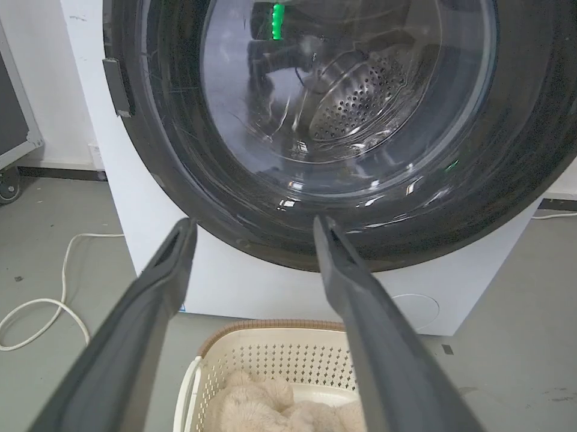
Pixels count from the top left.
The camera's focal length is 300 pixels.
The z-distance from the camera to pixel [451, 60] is 33.1cm.
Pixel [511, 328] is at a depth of 64.4cm.
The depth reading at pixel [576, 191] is 99.4cm.
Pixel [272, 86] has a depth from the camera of 35.9cm.
